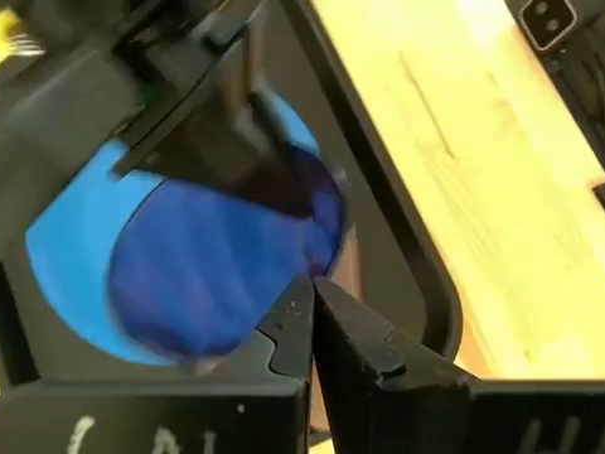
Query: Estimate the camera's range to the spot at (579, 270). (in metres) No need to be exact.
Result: I'd estimate 0.36 metres.
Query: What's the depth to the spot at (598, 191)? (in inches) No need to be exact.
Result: It's about 14 inches away.
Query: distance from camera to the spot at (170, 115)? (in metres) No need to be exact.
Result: Maybe 0.13 metres.
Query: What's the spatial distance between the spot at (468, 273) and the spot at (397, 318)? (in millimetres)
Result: That's roughly 71 millimetres.
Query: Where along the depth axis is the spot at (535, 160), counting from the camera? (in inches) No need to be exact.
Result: The camera is 14 inches from the spot at (535, 160).
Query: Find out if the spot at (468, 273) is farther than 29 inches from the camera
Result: no
